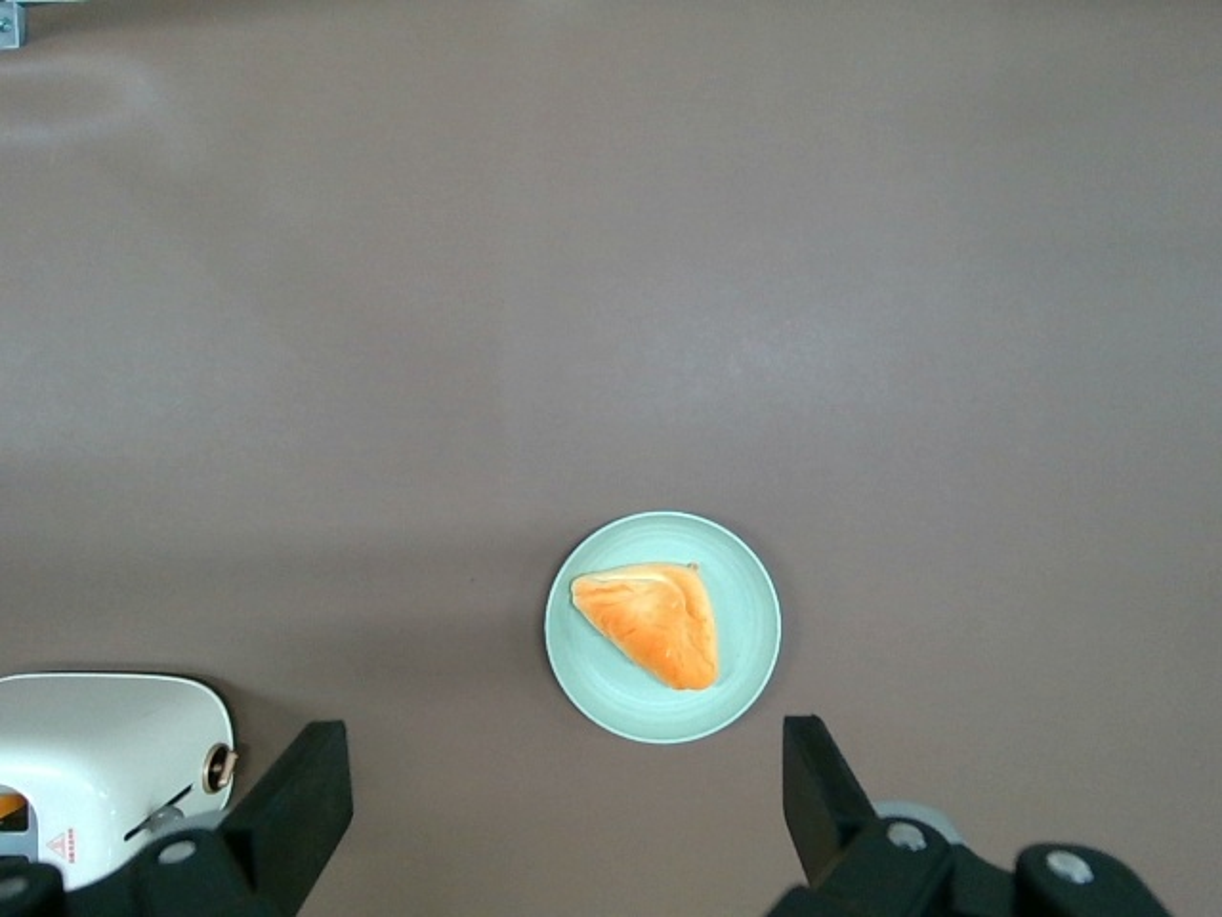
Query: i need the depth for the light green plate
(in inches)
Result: About 25.0 inches.
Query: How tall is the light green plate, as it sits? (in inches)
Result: Its top is 0.7 inches up.
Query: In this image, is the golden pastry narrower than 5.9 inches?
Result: Yes
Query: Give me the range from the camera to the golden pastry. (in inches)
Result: 23.6 inches or so.
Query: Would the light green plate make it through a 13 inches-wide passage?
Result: Yes
